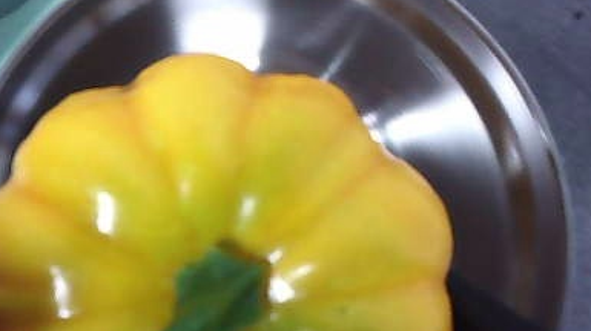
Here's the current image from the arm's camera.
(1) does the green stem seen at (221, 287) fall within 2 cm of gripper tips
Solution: No
